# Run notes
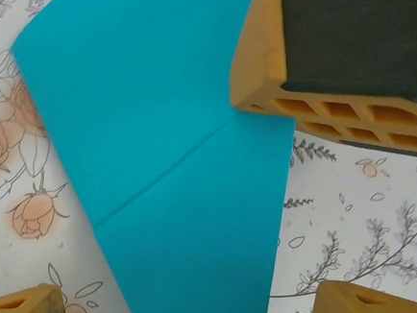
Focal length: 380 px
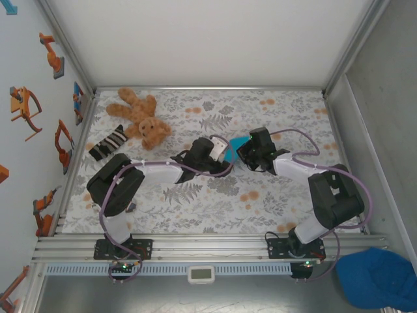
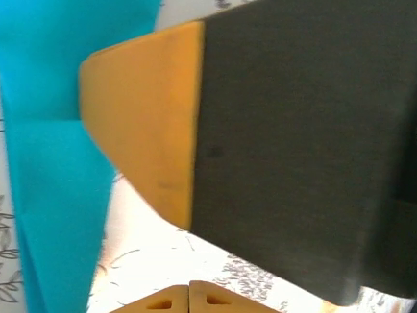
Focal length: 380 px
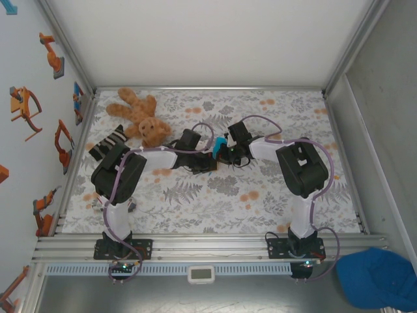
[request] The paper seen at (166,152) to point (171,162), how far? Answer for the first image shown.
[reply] ~4 millimetres
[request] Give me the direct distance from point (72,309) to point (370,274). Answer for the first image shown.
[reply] ~129 millimetres
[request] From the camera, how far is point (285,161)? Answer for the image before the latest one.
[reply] ~58 millimetres
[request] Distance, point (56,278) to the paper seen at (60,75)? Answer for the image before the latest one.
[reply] ~49 millimetres
